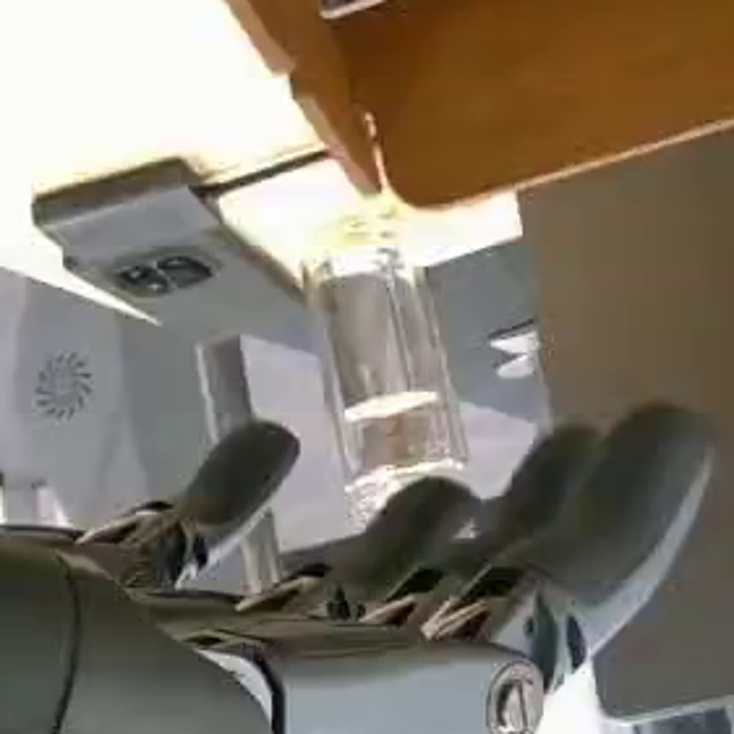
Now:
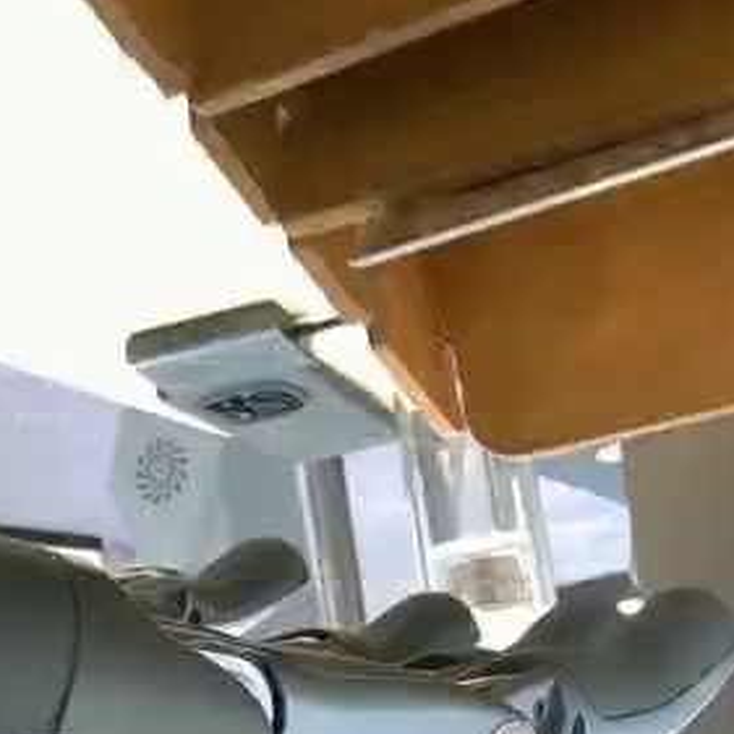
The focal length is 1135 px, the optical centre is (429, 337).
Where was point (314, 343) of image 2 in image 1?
[223, 205]
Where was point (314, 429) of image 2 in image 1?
[222, 298]
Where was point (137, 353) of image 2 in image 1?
[44, 215]
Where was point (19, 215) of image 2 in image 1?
out of view
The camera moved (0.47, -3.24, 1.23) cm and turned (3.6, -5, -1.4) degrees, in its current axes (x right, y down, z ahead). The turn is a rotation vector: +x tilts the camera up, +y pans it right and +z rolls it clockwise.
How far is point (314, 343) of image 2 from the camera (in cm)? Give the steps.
Same point in image 1: (223, 205)
Lens distortion: small
Corrected for the turn = (223, 205) rotated by (-3.6, 5, 1.4) degrees = (327, 274)
Disparity in y = 274 - 343 = -69 px
Pixels from centre = 274 - 337 = -63 px
Depth = (focal length · move down - pixels from centre · move ahead) / disparity = (1135 · (-3.24) - (-63) · 1.23) / (-69) = (-3677.4 - (-77.49)) / (-69) = -3599.91 / (-69) = 52.2 cm
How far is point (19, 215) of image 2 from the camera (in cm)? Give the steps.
Same point in image 1: out of view, so can't triangulate
Depth by eye ≈ 38.7 cm
